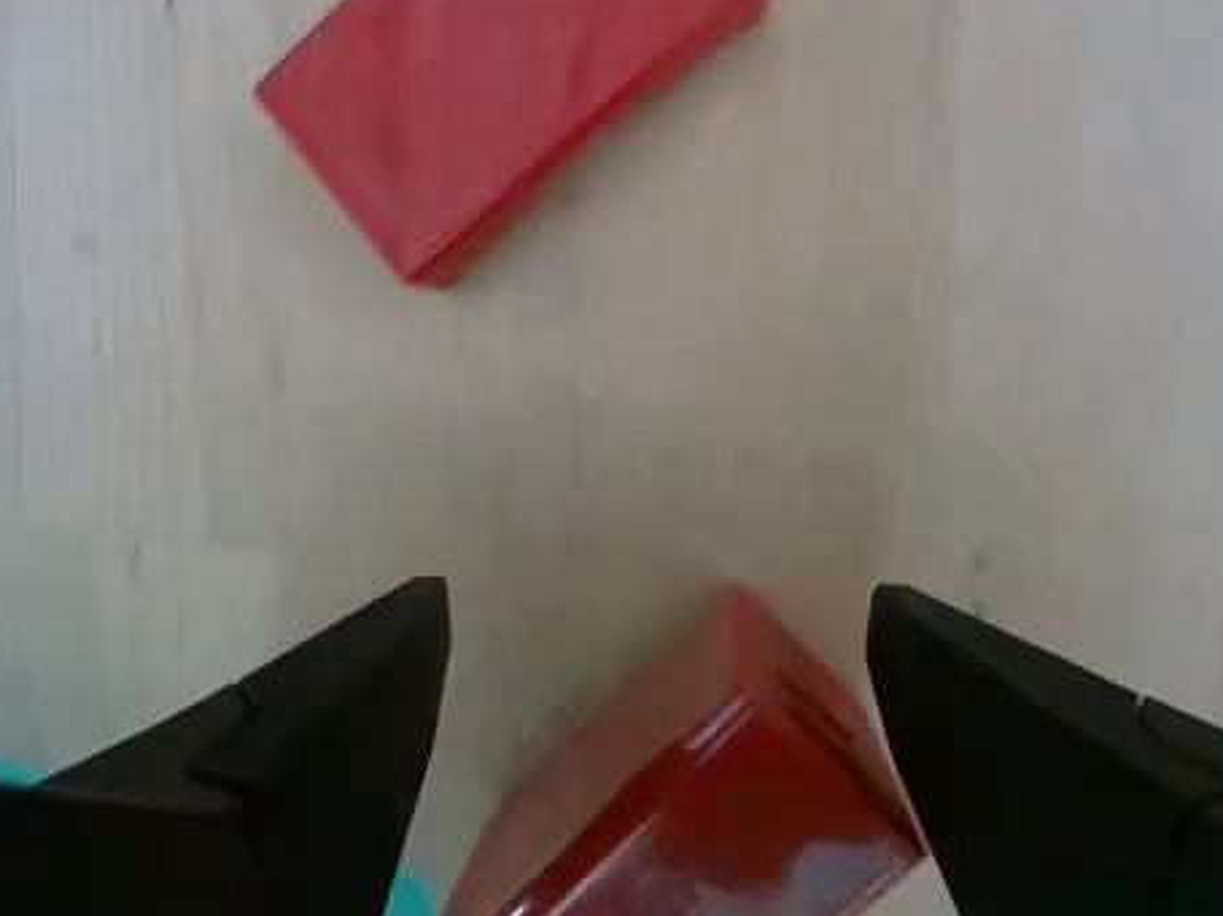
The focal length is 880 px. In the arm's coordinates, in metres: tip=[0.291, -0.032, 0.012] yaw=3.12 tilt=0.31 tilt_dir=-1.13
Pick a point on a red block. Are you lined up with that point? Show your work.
Red block: at (707, 823)
Where the gripper would land: (662, 581)
Error right in the picture ≈ 0.006 m
Error up in the picture ≈ -0.022 m
Picture right, in the arm's axes = (cos(yaw), sin(yaw)) = (cos(3.12), sin(3.12)) = (-1.000, 0.022)
Picture up, in the arm's axes = (-sin(yaw), cos(yaw)) = (-0.022, -1.000)
Move = error right · picture right + error up · picture up = 0.006 · (-1.000, 0.022) + (-0.022) · (-0.022, -1.000) = (-0.006, 0.022) m
Goal = tip + move = (0.291, -0.032) + (-0.006, 0.022) = (0.285, -0.010) m
Length of the move = √((-0.006)² + 0.022²) = 0.023 m
Lined up (within 0.02 m)? 0.023 ≥ 0.02, so no
